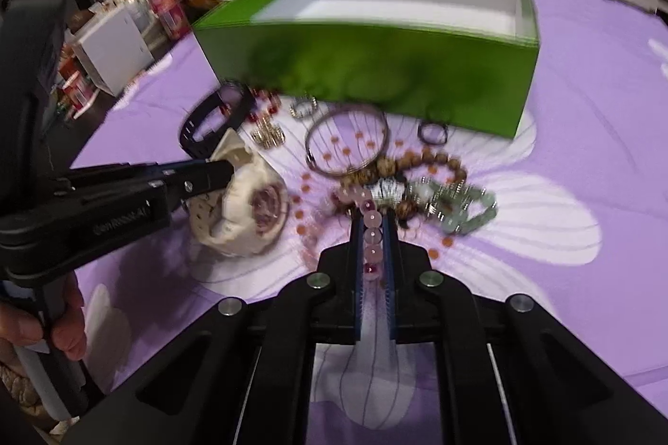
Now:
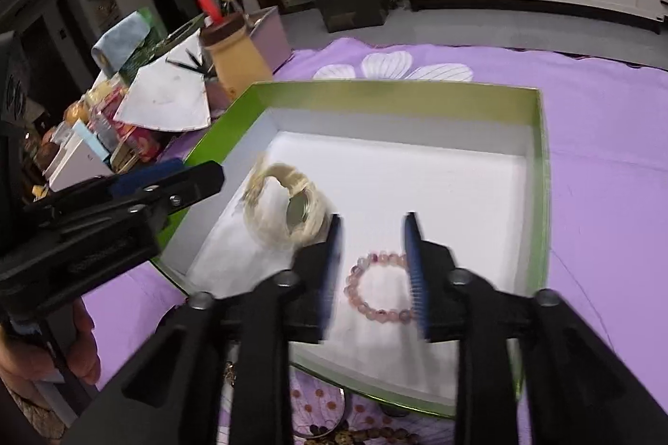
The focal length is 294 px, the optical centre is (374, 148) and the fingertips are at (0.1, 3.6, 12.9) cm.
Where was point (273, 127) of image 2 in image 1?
out of view
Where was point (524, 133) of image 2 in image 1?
out of view
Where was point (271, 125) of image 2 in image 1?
out of view
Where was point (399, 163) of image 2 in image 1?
[415, 10]
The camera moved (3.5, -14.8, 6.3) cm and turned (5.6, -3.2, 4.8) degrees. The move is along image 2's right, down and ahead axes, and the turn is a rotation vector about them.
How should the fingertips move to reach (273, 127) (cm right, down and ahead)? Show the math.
Same point in image 1: out of view, so can't triangulate
Depth ≈ 32.6 cm
Right of the camera ≈ -11.8 cm
Down from the camera ≈ -2.4 cm
Offset = (right, down, depth) - fingertips = (-11.8, -2.4, 32.6) - (0.1, 3.6, 12.9) = (-11.9, -6.0, 19.7) cm
Is that point where the fingertips would close? no
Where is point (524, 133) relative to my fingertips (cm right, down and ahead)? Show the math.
Same point in image 1: out of view, so can't triangulate
Depth ≈ 21.5 cm
Right of the camera ≈ 12.2 cm
Down from the camera ≈ -1.1 cm
Offset = (right, down, depth) - fingertips = (12.2, -1.1, 21.5) - (0.1, 3.6, 12.9) = (12.1, -4.7, 8.6) cm
Is that point where the fingertips would close? no
